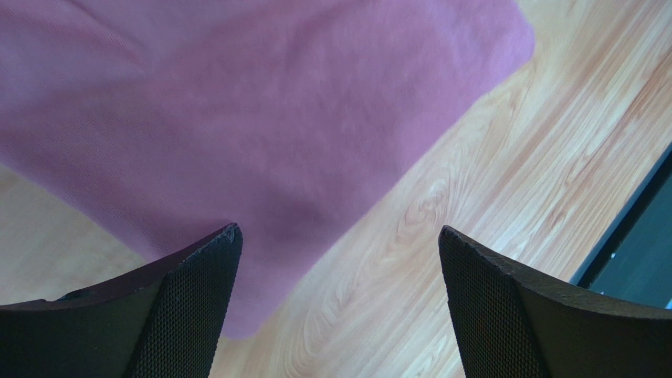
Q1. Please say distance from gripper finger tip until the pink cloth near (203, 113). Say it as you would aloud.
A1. Eight centimetres.

